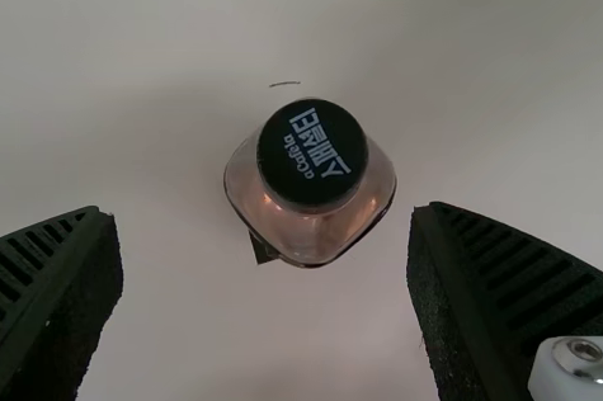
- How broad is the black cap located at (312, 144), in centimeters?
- 3.9cm
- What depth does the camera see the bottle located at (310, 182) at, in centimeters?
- 17.2cm
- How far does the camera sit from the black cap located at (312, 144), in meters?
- 0.175m
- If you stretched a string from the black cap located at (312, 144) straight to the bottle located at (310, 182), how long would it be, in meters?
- 0.014m
